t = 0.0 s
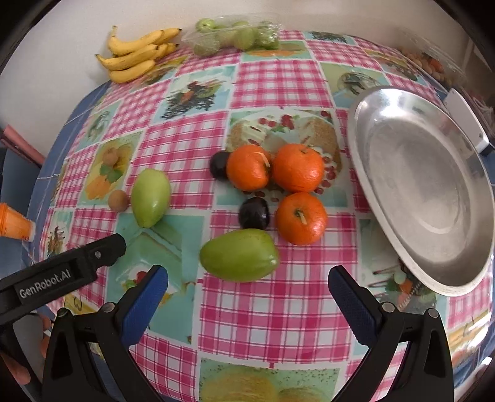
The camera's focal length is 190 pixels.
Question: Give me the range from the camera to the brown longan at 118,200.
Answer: About 166 millimetres.

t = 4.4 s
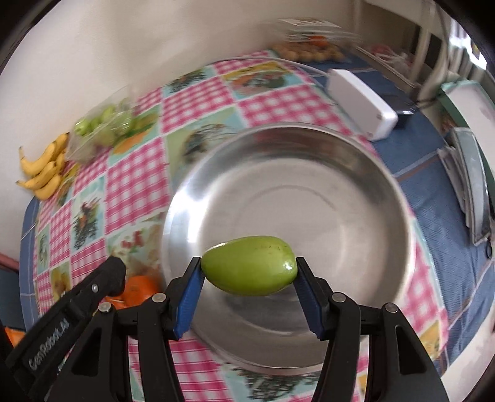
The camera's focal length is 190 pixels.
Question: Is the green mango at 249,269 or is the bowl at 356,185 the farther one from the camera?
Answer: The bowl.

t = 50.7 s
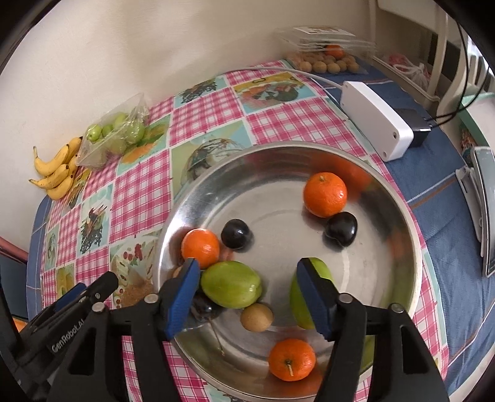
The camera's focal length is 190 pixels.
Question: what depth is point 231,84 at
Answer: About 314 millimetres.

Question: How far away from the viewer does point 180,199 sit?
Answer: About 181 millimetres.

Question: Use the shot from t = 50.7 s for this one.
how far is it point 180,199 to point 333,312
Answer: About 164 millimetres.

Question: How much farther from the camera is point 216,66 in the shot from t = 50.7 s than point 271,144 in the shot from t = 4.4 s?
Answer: 138 millimetres.

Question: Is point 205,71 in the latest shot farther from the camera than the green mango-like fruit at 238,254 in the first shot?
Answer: Yes.

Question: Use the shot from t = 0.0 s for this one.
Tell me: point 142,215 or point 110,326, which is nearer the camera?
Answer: Point 110,326.

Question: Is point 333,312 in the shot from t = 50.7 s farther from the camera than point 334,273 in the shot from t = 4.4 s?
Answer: No.

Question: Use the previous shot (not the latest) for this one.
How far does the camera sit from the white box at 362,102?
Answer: About 171 millimetres.

